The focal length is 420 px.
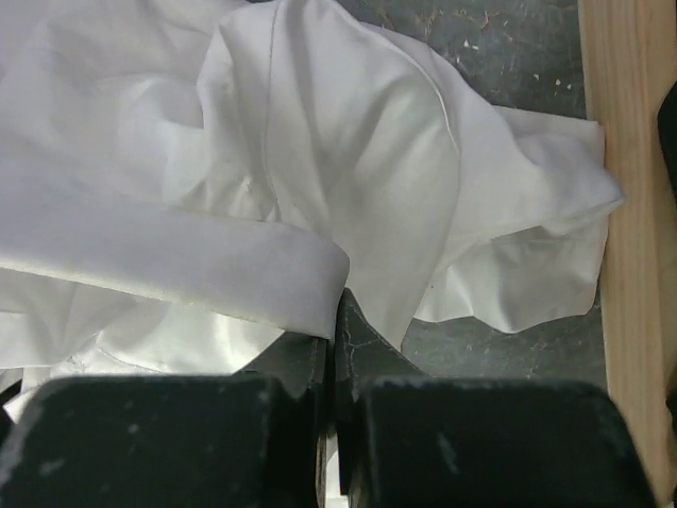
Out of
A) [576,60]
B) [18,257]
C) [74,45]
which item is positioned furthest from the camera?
[576,60]

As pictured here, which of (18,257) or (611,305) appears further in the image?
(611,305)

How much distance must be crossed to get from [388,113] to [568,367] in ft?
0.71

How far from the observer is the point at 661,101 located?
203 mm

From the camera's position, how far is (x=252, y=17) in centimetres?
17.1

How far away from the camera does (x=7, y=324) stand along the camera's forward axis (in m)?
0.16

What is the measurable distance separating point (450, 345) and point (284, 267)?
0.20 meters

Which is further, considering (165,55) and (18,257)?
(165,55)

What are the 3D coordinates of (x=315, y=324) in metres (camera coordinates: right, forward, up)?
(-0.006, 0.104, -0.018)

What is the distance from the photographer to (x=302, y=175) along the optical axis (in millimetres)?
180

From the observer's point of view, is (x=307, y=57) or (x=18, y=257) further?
(x=307, y=57)

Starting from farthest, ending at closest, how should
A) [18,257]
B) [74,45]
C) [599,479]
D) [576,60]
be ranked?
[576,60]
[74,45]
[18,257]
[599,479]

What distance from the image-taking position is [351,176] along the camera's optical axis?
0.20 metres

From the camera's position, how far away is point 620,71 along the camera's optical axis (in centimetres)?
22.1

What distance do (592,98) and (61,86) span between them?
0.28 metres

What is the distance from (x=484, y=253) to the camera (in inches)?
9.57

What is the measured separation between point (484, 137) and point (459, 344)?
14.3 centimetres

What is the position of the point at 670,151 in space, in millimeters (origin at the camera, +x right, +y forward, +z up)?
(159, 198, 49)

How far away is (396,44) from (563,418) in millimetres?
216

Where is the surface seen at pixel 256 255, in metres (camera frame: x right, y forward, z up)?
(-0.022, 0.114, 0.000)

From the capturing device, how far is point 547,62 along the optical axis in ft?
0.82

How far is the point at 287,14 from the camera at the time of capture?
0.17 meters

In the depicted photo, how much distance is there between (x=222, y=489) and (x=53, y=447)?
0.01m
